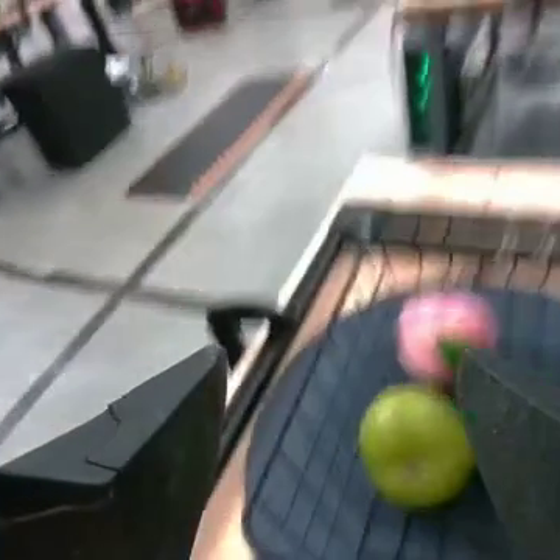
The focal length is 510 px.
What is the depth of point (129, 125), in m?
3.49
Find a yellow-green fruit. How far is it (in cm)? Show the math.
Location: (416, 450)
Opposite edges: (394, 386), (433, 504)
Span in the image = √((433 - 394)² + (504 - 386)²) = 124 px
True span ≈ 8.4 cm
Depth = focal length · true span / span in the image = 510 · 8.4 / 124 = 34.5 cm
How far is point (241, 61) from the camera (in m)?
4.01
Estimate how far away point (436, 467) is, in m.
0.34
